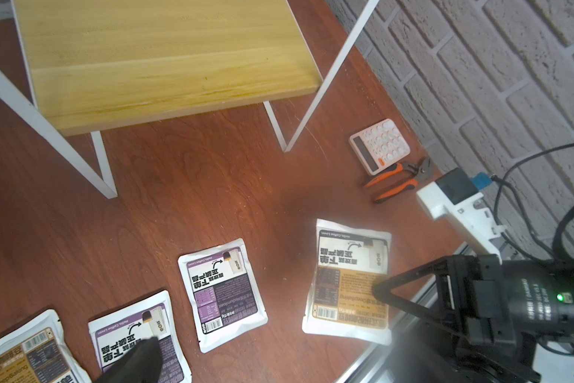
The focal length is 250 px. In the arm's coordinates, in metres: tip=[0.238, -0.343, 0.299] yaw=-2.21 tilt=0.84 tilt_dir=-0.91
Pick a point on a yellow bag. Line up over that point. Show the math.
Yellow bag: at (19, 367)
Going straight down, the gripper lands at: (221, 307)
Error right in the picture ~ -0.214 m
Error up in the picture ~ -0.054 m
Picture right, in the arm's axes = (cos(yaw), sin(yaw)) = (cos(-2.21), sin(-2.21)) = (-0.597, -0.803)
Picture up, in the arm's axes = (-sin(yaw), cos(yaw)) = (0.803, -0.597)
Move = error right * picture right + error up * picture up = -0.214 * (-0.597, -0.803) + (-0.054) * (0.803, -0.597) = (0.084, 0.204) m
New position = tip + move = (0.238, -0.343) + (0.084, 0.204) = (0.322, -0.139) m
Length of the move = sqrt(0.084**2 + 0.204**2) = 0.221 m
Lined up already (within 0.02 m)? 0.221 >= 0.02, so no
